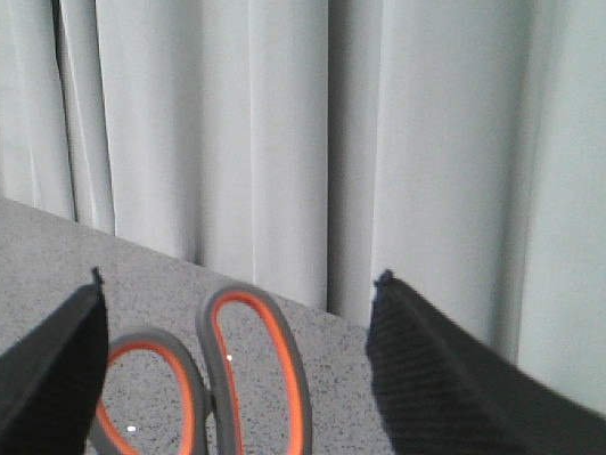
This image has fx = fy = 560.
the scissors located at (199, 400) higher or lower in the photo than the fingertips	lower
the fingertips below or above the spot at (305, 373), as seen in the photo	above
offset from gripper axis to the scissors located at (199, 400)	left by 16 mm / down by 70 mm
